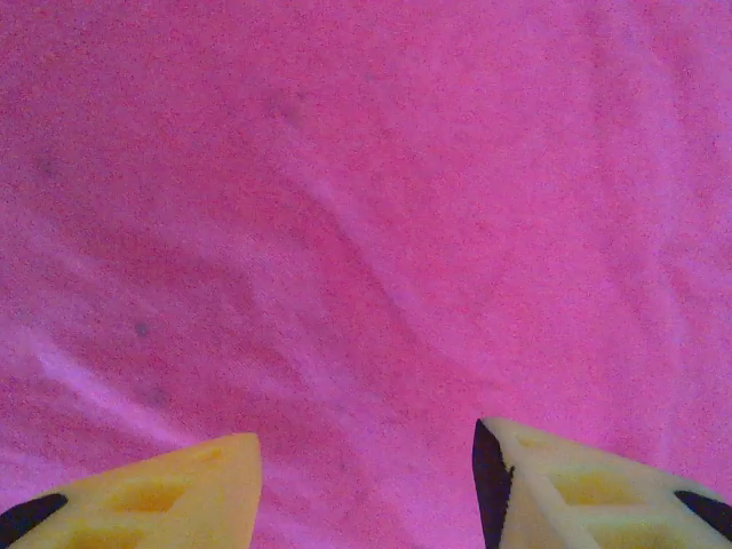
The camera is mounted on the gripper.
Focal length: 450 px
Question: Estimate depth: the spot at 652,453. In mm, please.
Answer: The spot at 652,453 sits about 193mm away.

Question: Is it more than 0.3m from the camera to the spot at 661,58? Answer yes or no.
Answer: no

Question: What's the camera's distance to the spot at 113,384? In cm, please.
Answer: About 11.5cm.

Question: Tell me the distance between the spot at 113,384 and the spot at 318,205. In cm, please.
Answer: About 7.1cm apart.

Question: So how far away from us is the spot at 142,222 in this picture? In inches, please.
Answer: Its depth is about 4.3in.

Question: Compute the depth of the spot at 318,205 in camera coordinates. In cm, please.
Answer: 12.2cm, roughly.

